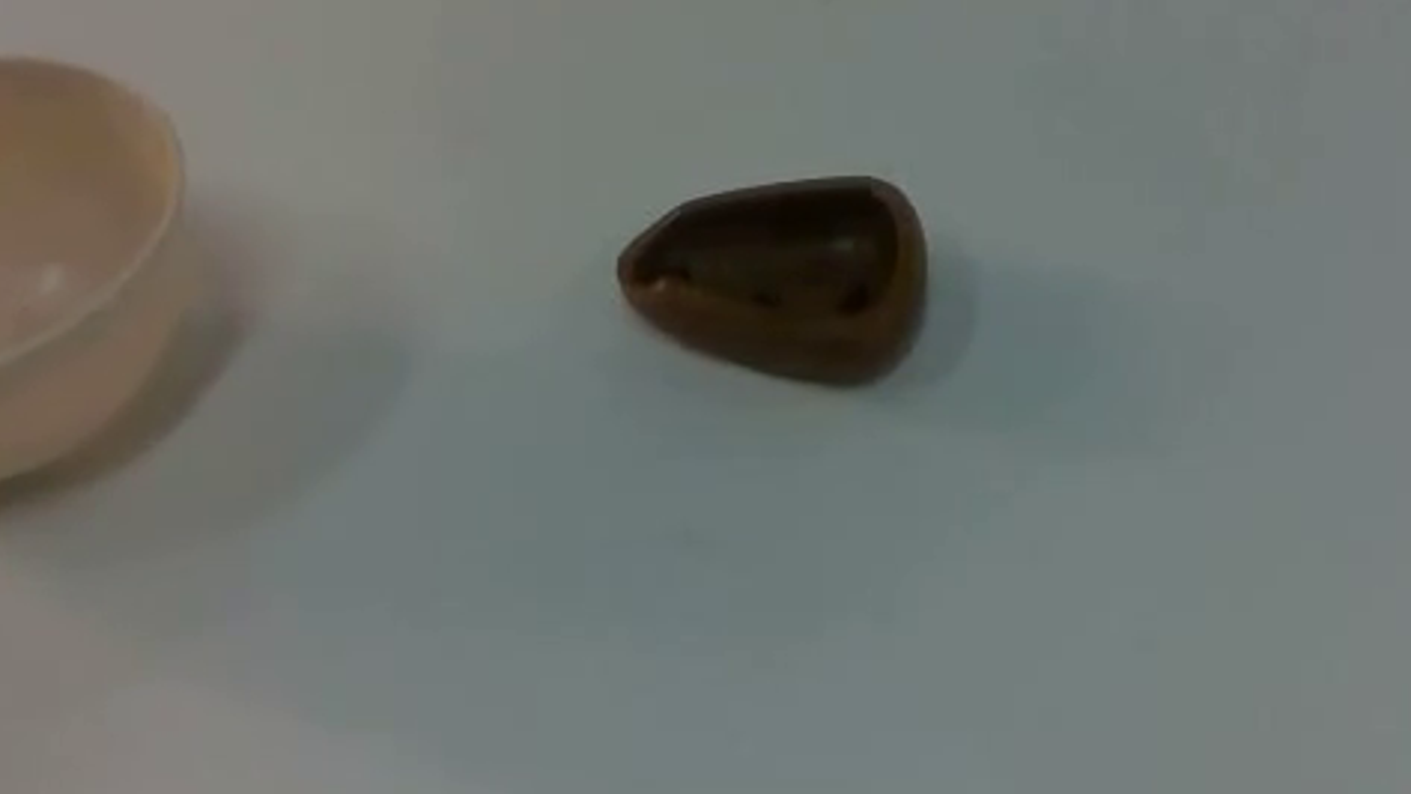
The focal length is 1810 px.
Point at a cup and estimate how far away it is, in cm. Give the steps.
Pixel: (780, 273)
Opposite edges: (618, 282), (926, 282)
Apparent size = 926 - 618 = 308 px
Real size: about 9.4 cm
Distance from the camera = focal length * real size / apparent size = 1810 * 9.4 / 308 = 55.2 cm
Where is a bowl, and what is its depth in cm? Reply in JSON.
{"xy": [4, 270], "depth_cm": 57.6}
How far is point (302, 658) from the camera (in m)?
0.48
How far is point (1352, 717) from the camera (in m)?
0.46
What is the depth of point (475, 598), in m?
0.50
